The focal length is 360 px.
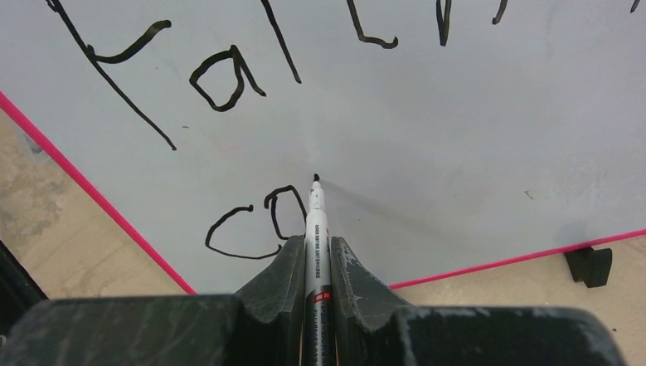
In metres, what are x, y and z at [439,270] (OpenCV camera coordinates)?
(0.086, 0.064, 0.264)

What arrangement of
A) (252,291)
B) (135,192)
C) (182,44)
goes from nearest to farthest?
(252,291) < (182,44) < (135,192)

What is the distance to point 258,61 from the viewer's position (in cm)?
15.3

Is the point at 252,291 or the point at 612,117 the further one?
the point at 612,117

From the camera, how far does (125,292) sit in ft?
1.107

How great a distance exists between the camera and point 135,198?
0.651 feet

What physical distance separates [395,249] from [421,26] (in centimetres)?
14.7

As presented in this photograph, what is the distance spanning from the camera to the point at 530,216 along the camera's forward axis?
232 millimetres

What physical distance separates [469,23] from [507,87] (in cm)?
4.0

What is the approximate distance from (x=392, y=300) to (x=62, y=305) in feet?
0.211

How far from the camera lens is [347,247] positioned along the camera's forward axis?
0.410 ft

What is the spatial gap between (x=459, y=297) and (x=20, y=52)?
302mm

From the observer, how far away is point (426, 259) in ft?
0.837

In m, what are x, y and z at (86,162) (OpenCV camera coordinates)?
(-0.118, -0.010, 0.179)

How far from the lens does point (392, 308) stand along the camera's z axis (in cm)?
7.5

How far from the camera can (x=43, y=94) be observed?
0.502 feet

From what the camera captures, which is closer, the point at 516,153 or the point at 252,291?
the point at 252,291

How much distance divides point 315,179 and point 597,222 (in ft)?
0.646

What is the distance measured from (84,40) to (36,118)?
0.158 ft

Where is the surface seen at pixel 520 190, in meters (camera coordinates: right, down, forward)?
(0.120, 0.005, 0.216)

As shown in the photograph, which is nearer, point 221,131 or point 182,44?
point 182,44

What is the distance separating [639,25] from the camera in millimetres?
153

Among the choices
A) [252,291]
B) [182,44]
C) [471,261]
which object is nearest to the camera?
[252,291]
